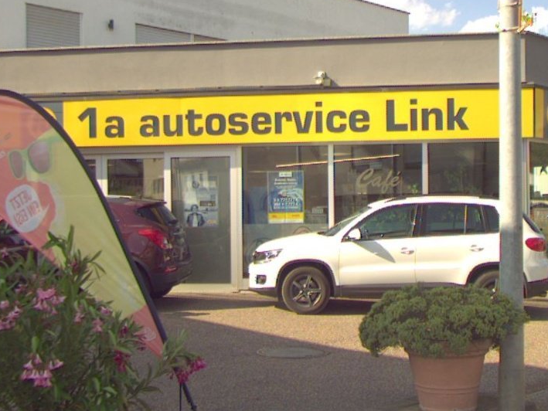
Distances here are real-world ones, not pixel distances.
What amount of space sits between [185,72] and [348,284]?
193 inches

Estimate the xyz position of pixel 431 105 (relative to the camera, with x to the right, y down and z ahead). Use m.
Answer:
(2.57, -1.57, 12.59)

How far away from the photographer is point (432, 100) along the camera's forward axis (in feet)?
41.3

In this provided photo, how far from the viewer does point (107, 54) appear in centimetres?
1339

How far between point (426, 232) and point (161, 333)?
12.8ft

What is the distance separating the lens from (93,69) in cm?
1341

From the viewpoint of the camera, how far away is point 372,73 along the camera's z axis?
12.9 meters

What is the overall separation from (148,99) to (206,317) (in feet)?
14.6

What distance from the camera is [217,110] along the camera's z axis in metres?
13.0

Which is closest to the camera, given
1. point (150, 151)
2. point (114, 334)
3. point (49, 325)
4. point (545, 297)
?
point (114, 334)

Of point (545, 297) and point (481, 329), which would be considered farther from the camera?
point (545, 297)

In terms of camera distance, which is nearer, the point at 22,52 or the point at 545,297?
the point at 545,297

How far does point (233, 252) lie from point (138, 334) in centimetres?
433

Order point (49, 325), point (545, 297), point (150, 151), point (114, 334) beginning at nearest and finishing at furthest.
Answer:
point (114, 334)
point (49, 325)
point (545, 297)
point (150, 151)

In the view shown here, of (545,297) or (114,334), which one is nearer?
(114,334)

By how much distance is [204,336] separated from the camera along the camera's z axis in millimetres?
8875

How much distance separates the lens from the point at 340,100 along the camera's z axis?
12.8 meters

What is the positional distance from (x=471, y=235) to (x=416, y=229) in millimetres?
742

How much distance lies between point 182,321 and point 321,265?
213cm

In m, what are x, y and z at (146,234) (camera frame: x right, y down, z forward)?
(-1.84, 0.41, 11.06)

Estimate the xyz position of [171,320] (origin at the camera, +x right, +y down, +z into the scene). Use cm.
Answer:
(-134, 144, 1001)

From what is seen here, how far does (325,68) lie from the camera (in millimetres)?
12993

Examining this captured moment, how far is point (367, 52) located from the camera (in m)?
12.9
